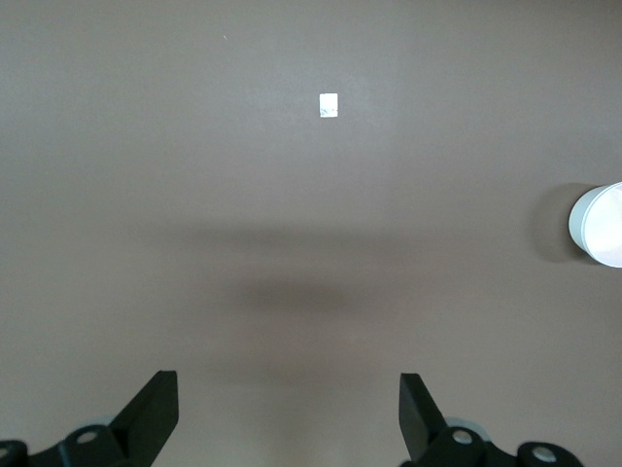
Operator: Which lies at the greater depth: the surface at (254, 283) or the surface at (416, 409)?
[A] the surface at (416, 409)
[B] the surface at (254, 283)
Robot: [B] the surface at (254, 283)
Operator: Of the surface at (241, 405) and the surface at (485, 131), which lies nearer to the camera?
[A] the surface at (241, 405)
[B] the surface at (485, 131)
Robot: [B] the surface at (485, 131)
Operator: I'd like the distance from the camera to the surface at (320, 333).
[A] 110.3cm
[B] 58.4cm
Robot: [B] 58.4cm
Operator: What distance is the surface at (132, 238) from the camera at?
[A] 29.8cm
[B] 55.0cm
Robot: [B] 55.0cm
Operator: Distance of the surface at (220, 39) from the lens?
[A] 73.0cm
[B] 107.5cm
[C] 49.5cm
[D] 33.6cm
Robot: [C] 49.5cm
Operator: need distance the surface at (132, 238) to the surface at (220, 39)
[A] 30.5cm
[B] 19.3cm
Robot: [A] 30.5cm
